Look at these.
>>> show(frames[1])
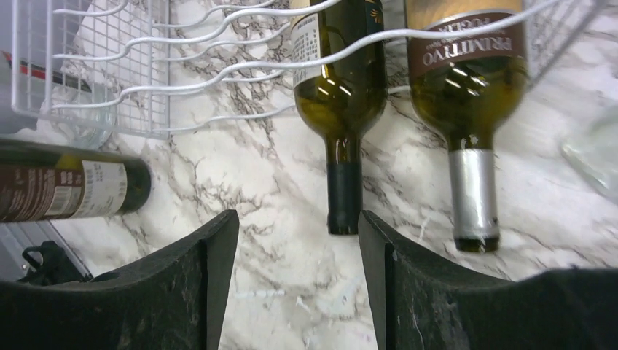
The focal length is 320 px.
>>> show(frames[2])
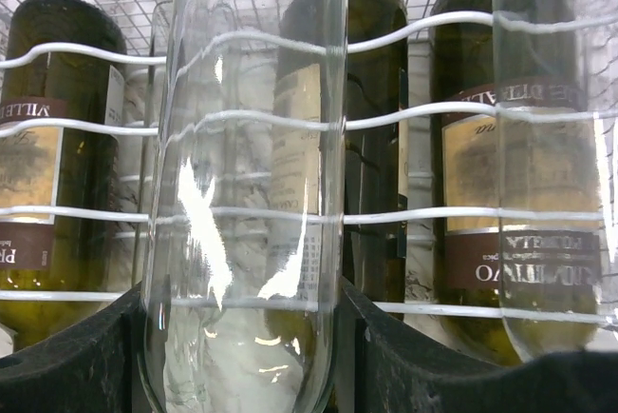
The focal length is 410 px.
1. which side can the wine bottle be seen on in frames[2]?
Right
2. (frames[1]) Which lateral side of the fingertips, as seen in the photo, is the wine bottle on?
Left
